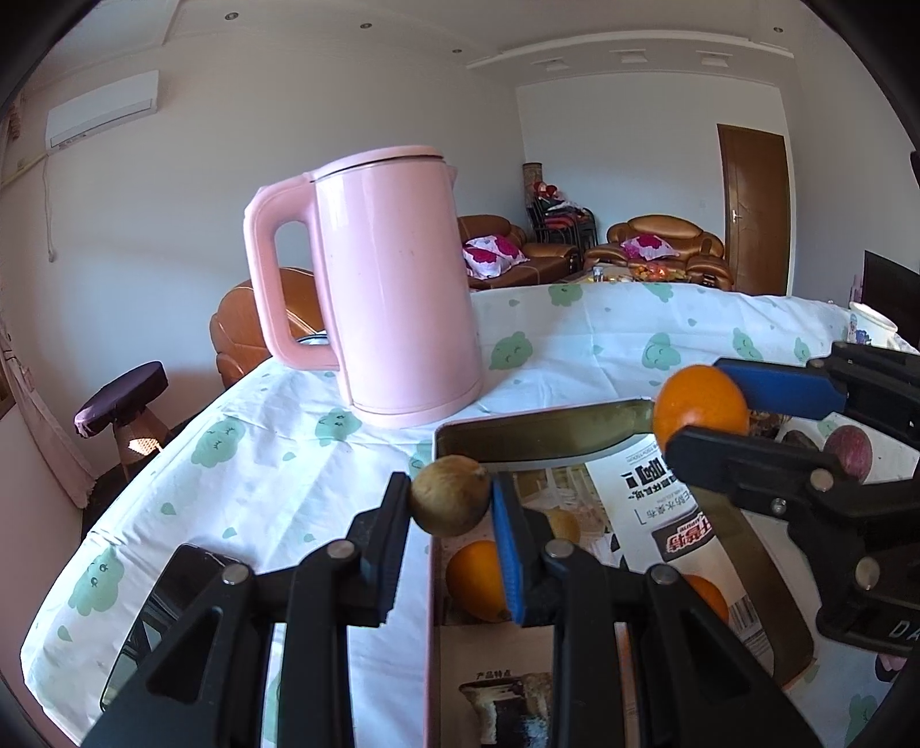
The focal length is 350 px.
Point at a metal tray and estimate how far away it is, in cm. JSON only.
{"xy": [535, 433], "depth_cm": 22.2}
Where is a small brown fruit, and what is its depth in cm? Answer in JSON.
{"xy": [450, 504], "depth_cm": 10.2}
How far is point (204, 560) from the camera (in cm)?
17.0
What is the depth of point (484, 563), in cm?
13.9
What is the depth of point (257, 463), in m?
0.266
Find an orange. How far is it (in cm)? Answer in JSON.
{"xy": [475, 579], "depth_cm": 13.4}
